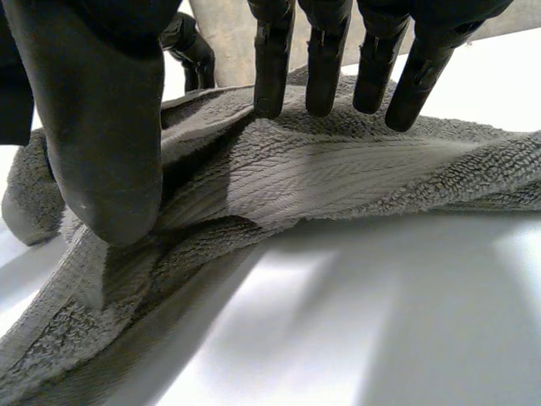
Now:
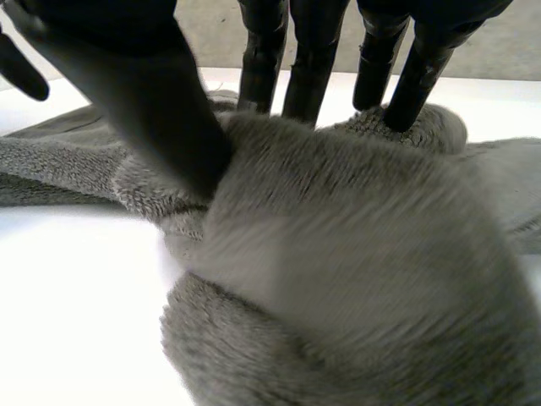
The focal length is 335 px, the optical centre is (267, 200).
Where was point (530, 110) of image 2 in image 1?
out of view
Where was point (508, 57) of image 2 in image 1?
out of view
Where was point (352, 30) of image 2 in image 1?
out of view
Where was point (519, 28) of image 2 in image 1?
out of view
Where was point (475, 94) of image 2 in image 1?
out of view
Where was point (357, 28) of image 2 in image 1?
out of view
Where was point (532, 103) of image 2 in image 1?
out of view
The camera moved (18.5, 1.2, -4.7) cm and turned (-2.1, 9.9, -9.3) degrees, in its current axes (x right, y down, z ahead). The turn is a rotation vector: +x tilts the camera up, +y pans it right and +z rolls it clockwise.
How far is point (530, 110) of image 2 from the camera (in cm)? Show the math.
In image 1: out of view, so can't triangulate
Estimated depth ≈ 44.4 cm
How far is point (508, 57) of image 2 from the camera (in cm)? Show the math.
In image 1: out of view, so can't triangulate
Estimated depth ≈ 53.6 cm
